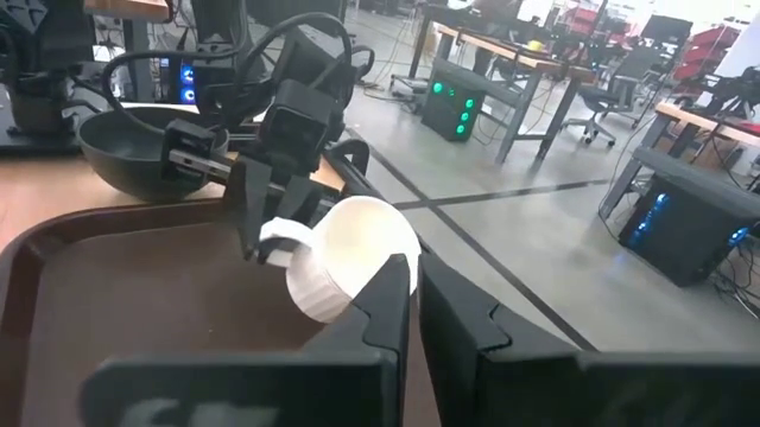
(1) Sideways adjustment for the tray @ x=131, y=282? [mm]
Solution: 227mm to the left, approximately.
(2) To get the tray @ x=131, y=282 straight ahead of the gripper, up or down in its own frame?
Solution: It's down.
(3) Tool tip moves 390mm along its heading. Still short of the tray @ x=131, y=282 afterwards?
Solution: No.
